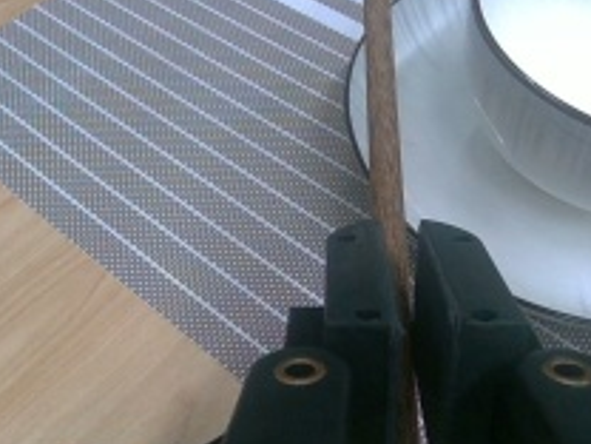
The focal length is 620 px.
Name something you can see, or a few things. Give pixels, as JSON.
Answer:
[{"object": "thin brown wooden stick", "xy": [382, 126]}]

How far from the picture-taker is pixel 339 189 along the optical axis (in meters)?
0.236

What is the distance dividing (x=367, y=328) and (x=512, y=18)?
169 mm

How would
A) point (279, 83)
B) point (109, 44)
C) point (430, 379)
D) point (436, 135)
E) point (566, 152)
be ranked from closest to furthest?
point (430, 379) → point (566, 152) → point (436, 135) → point (279, 83) → point (109, 44)

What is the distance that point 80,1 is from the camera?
1.027 ft

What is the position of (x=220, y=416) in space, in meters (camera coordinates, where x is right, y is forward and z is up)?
(-0.023, 0.190, -0.061)

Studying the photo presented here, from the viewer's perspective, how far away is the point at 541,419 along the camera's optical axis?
0.063m

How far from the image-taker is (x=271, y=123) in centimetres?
25.8

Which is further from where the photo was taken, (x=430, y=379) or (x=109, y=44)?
(x=109, y=44)

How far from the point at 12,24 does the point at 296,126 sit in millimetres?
154

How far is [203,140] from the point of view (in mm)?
255

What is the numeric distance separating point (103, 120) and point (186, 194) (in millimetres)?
56

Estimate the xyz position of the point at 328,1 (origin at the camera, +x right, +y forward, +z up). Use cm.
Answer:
(1.6, 29.9, 10.5)

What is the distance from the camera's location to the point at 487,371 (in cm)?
7.6

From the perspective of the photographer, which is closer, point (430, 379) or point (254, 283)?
point (430, 379)

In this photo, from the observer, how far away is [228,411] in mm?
191

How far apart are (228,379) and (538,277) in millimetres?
108

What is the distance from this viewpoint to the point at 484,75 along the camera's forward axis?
0.179 metres
